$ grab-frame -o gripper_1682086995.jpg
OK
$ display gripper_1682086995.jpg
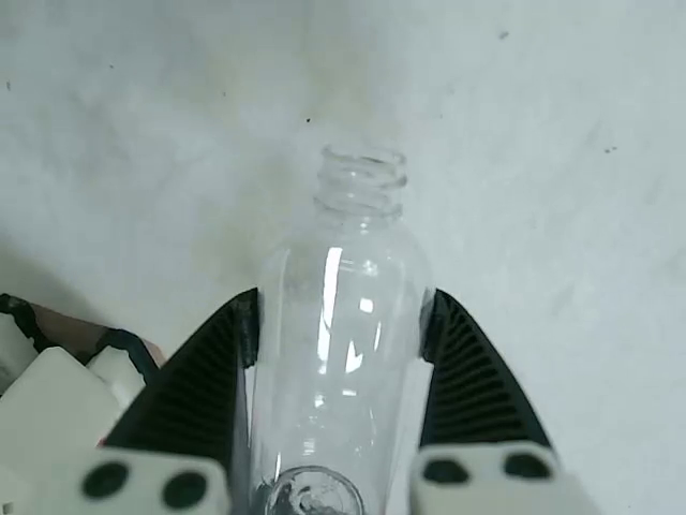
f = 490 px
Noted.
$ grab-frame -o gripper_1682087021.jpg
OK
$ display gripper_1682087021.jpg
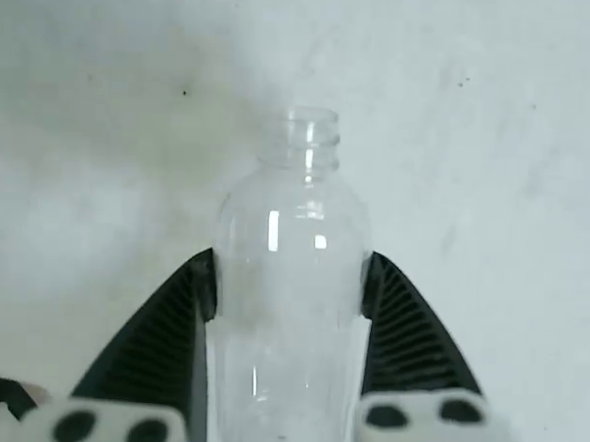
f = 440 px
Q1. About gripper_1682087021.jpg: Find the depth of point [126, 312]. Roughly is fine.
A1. about 17 centimetres

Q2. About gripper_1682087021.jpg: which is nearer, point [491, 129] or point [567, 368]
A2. point [491, 129]

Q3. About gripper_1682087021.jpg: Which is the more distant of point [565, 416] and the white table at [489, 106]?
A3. point [565, 416]

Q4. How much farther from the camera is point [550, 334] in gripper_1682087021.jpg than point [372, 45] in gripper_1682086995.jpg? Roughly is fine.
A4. 6 centimetres

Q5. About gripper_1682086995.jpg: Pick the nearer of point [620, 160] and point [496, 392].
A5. point [496, 392]

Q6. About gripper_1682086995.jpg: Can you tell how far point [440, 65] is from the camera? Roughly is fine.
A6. about 14 centimetres

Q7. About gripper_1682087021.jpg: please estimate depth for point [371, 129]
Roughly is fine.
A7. about 16 centimetres

